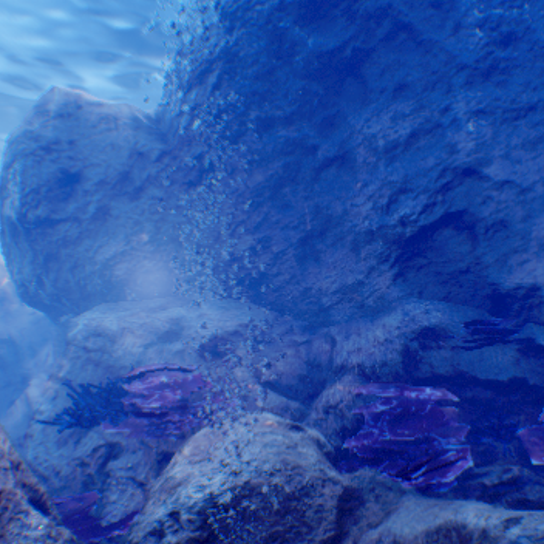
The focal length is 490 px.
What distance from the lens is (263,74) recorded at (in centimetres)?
743

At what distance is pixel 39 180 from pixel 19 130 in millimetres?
960

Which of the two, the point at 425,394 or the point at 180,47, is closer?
the point at 425,394

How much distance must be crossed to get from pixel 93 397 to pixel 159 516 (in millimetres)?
3109

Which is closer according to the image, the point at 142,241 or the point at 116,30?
the point at 142,241

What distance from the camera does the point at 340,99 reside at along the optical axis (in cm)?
744

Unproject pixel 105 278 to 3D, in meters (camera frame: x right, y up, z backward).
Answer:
(-2.56, -0.15, -8.46)

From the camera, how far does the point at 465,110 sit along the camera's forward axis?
22.0 ft

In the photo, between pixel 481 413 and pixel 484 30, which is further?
pixel 484 30

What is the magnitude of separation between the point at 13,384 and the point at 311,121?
859 centimetres

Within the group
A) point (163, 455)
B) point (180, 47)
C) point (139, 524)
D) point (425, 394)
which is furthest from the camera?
point (180, 47)

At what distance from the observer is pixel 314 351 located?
23.1 feet

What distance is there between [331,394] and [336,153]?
11.6ft

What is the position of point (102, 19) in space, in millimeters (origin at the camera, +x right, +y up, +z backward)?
(-4389, 6763, -14860)

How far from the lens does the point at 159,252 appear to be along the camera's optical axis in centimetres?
829

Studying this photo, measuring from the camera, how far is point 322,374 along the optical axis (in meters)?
6.70

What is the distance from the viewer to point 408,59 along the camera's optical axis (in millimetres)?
6964

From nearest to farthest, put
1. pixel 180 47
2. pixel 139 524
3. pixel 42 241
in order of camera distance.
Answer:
pixel 139 524 → pixel 180 47 → pixel 42 241

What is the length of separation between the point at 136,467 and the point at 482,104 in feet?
21.0

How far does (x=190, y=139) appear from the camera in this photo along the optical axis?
7.86 metres

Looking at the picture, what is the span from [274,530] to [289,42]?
20.6 feet

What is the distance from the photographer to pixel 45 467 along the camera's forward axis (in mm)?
5928

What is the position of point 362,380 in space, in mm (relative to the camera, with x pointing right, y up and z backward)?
(1156, -1381, -6052)
